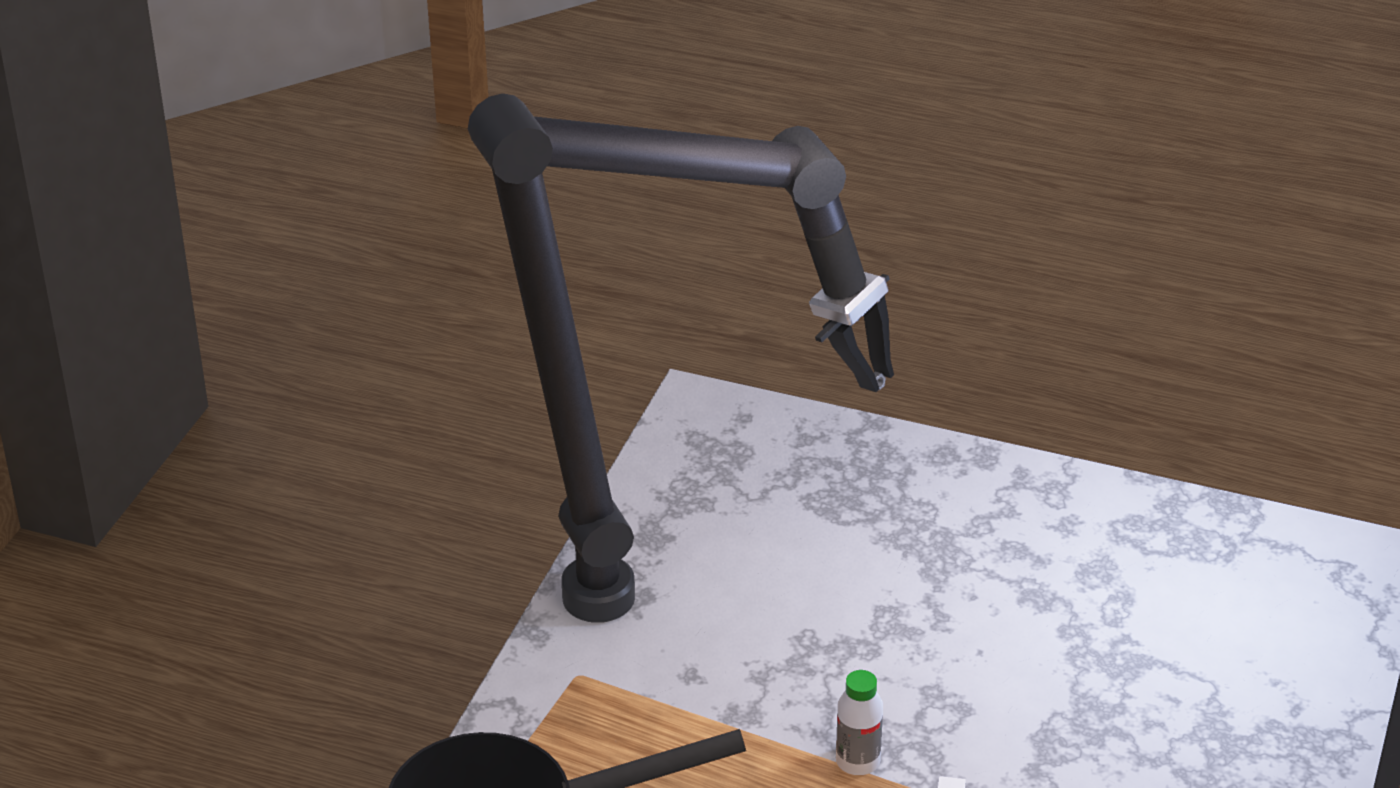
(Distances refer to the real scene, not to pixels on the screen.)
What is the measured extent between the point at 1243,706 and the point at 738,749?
1.793 feet

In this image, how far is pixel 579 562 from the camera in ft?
9.198

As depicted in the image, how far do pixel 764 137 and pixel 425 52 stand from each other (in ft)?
2.260

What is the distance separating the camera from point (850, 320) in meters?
2.744

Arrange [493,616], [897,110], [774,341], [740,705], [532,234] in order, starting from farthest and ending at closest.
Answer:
1. [897,110]
2. [774,341]
3. [493,616]
4. [740,705]
5. [532,234]

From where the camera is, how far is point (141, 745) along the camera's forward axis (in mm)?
3681

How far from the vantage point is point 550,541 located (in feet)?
13.123

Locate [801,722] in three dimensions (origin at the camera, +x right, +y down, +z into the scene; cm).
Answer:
(10.1, 32.7, 271.4)

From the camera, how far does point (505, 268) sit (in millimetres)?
4533

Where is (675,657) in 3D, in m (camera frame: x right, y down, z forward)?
(-0.025, 0.269, 2.787)

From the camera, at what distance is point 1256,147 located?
480.5 cm

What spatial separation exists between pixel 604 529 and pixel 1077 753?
52.0 centimetres

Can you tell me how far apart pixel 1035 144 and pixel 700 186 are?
60.5 cm

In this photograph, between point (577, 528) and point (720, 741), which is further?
point (577, 528)

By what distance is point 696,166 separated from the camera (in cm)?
257.2

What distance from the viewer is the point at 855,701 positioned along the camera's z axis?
8.549ft

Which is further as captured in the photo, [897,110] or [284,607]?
[897,110]
